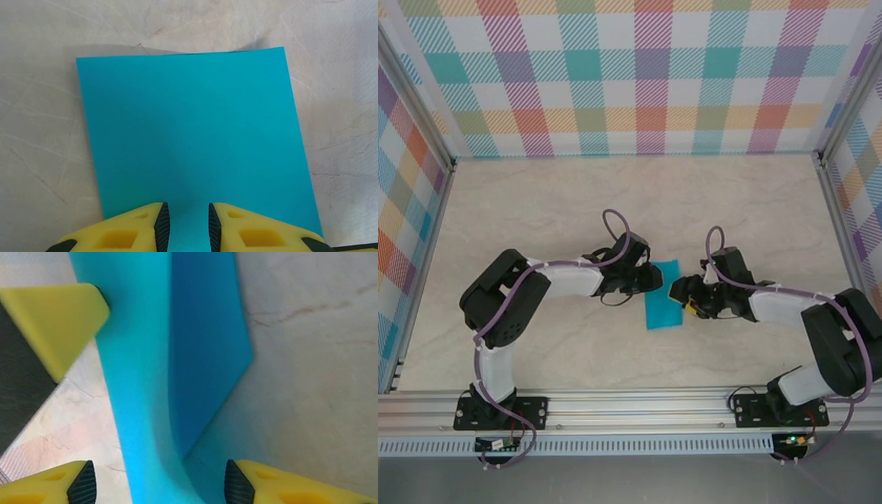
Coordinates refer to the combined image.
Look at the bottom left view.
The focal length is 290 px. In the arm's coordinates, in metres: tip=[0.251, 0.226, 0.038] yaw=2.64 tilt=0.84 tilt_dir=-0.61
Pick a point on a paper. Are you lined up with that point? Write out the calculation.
Paper: at (144, 334)
Spot straight below the gripper: (216, 437)
Offset right in the image ≈ -0.037 m
Offset up in the image ≈ 0.034 m
Image right, in the arm's axes = (cos(yaw), sin(yaw)) = (cos(2.64), sin(2.64)) = (-0.877, 0.481)
Image up, in the arm's axes = (-sin(yaw), cos(yaw)) = (-0.481, -0.877)
Move = offset right × image right + offset up × image up = -0.037 × (-0.877, 0.481) + 0.034 × (-0.481, -0.877) = (0.016, -0.048) m
Goal = tip + move = (0.251, 0.226) + (0.016, -0.048) = (0.267, 0.178) m
Length of the move = √(0.016² + (-0.048)²) = 0.051 m
Lined up (within 0.02 m)? 0.051 ≥ 0.02, so no
